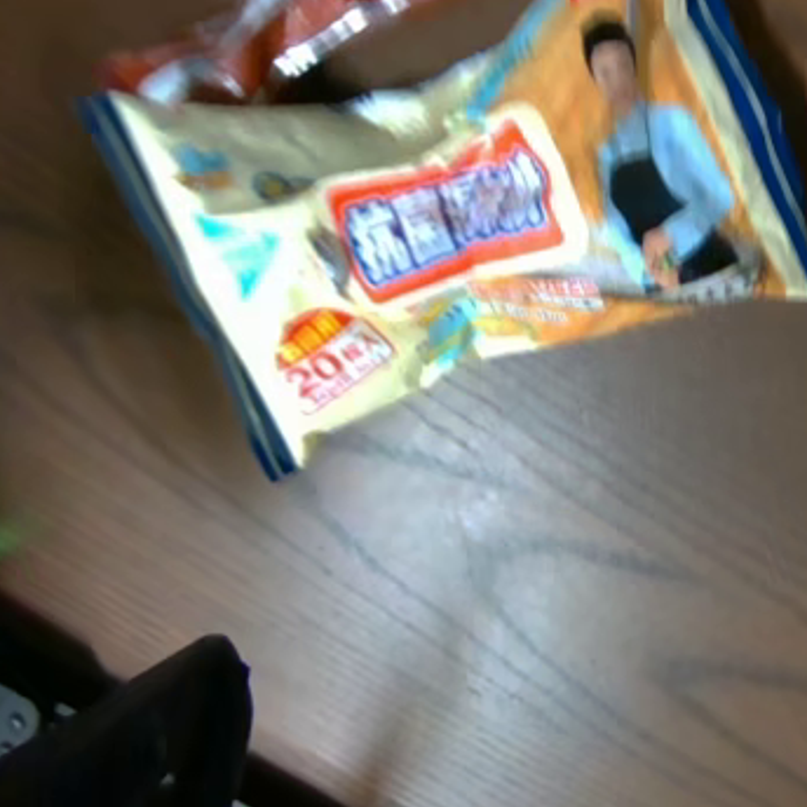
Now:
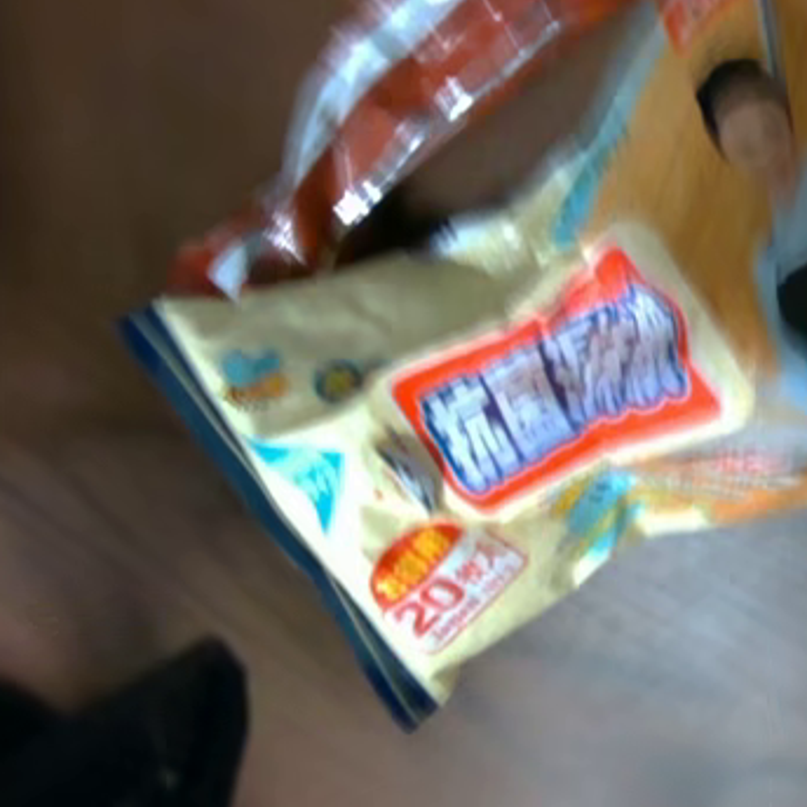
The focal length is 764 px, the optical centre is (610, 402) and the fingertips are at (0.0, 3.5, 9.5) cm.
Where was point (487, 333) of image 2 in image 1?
[405, 168]
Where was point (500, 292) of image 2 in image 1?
[408, 147]
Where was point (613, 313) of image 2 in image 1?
[495, 172]
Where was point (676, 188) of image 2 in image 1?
[559, 93]
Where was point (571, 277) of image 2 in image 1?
[473, 142]
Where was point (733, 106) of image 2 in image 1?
[603, 49]
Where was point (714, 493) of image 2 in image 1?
[542, 316]
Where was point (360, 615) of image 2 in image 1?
[246, 380]
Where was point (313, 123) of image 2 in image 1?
out of view
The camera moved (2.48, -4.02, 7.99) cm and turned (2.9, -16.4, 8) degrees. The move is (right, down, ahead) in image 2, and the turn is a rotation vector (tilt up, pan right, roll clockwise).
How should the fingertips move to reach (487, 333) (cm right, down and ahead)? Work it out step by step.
Match in image 1: (405, 168)
Lens distortion: small
With the camera's turn undone = (405, 168) rotated by (-2.9, 16.4, -8) degrees = (603, 232)
Parallax in x = 603 - 487 = 116 px
Pixels from centre = 603 - 610 = -7 px
Depth = (focal length × move right - pixels from centre × move ahead) / parallax = (764 × 2.48 - (-7) × 7.99) / 116 = (1894.72 - (-55.93)) / 116 = 1950.65 / 116 = 16.8 cm
Right of the camera = (x - centre x) × depth / focal length = (487 - 610) × 16.8 / 764 = -2.7 cm
Down from the camera = (y - centre y) × depth / focal length = (333 - 402) × 16.8 / 764 = -1.5 cm
Offset = (right, down, depth) - fingertips = (-2.7, -1.5, 16.8) - (0.0, 3.5, 9.5) = (-2.7, -5.0, 7.3) cm
Is that point where the fingertips would close? no
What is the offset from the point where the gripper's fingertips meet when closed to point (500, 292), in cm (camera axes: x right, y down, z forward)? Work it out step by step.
Match in image 1: (408, 147)
Lens distortion: small
With the camera's turn undone = (408, 147) rotated by (-2.9, 16.4, -8) degrees = (603, 212)
Parallax in x = 603 - 500 = 103 px
Pixels from centre = 603 - 610 = -7 px
Depth = (focal length × move right - pixels from centre × move ahead) / parallax = (764 × 2.48 - (-7) × 7.99) / 103 = (1894.72 - (-55.93)) / 103 = 1950.65 / 103 = 18.9 cm
Right of the camera = (x - centre x) × depth / focal length = (500 - 610) × 18.9 / 764 = -2.7 cm
Down from the camera = (y - centre y) × depth / focal length = (292 - 402) × 18.9 / 764 = -2.7 cm
Offset = (right, down, depth) - fingertips = (-2.7, -2.7, 18.9) - (0.0, 3.5, 9.5) = (-2.7, -6.2, 9.4) cm
Is that point where the fingertips would close? no
